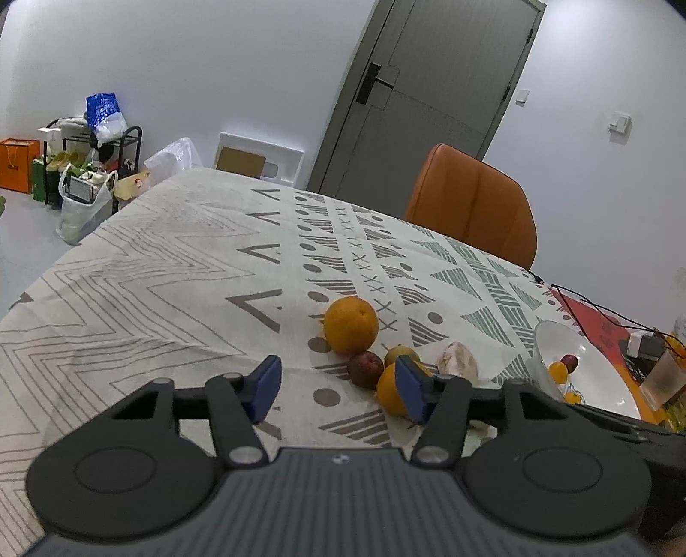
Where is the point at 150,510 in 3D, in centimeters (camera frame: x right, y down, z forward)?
(-3.3, 3.9, 3.8)

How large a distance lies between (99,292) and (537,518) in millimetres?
257

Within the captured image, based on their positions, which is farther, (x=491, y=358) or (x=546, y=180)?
(x=546, y=180)

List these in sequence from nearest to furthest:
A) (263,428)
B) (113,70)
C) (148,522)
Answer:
(148,522) < (263,428) < (113,70)

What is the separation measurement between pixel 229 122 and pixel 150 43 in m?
0.678

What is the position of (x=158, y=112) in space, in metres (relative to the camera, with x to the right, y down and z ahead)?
(-0.947, -0.909, 1.287)

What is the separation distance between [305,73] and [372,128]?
0.444 meters

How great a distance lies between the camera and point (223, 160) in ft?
4.765

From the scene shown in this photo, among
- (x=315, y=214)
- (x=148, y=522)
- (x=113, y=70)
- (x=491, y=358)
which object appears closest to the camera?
(x=148, y=522)

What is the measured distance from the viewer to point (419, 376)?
104 millimetres

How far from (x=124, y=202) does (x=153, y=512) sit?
1.646 meters

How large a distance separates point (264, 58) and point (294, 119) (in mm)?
368

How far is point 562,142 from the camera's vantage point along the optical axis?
1.025 meters

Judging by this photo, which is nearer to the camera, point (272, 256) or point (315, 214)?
point (272, 256)

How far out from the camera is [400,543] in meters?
0.037

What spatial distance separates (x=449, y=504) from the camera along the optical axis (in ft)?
0.144

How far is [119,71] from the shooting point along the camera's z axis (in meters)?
1.092

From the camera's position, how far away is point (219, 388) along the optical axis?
0.088 meters

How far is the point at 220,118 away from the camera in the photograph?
54.11 inches

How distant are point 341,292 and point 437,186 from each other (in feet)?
1.748

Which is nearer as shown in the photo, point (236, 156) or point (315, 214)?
point (315, 214)

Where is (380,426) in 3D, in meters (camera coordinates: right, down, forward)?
(0.026, 0.090, 0.189)

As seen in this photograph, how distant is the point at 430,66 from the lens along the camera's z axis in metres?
1.298
